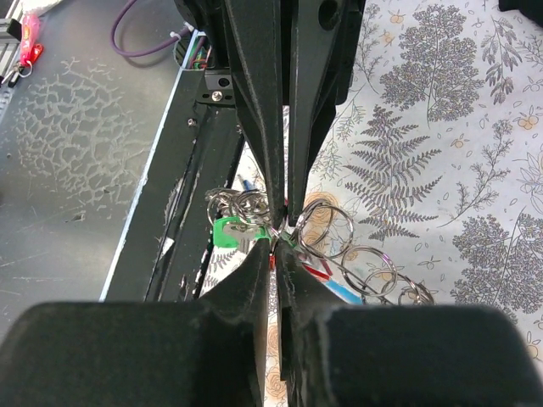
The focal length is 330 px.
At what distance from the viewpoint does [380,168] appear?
36.4 centimetres

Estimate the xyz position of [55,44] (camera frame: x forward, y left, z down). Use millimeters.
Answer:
(585, 390, -291)

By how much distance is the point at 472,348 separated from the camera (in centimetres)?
3.2

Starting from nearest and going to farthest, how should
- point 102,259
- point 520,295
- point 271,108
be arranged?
1. point 271,108
2. point 520,295
3. point 102,259

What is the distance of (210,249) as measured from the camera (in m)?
0.397

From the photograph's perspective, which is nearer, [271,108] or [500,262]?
[271,108]

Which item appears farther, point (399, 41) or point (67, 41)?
point (67, 41)

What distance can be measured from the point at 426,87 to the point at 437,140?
0.066 meters

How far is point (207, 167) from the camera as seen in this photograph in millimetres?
427

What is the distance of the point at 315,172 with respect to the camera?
38.5cm

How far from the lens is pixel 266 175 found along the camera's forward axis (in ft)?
0.450

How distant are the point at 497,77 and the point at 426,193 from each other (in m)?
0.150

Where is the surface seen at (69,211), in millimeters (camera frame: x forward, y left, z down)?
(473, 294, 6)

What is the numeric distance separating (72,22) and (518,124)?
2.313ft

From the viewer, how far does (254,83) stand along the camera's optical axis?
0.410ft

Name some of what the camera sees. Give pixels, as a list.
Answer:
- green key (227, 231)

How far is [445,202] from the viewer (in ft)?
1.102

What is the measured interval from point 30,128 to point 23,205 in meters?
0.137
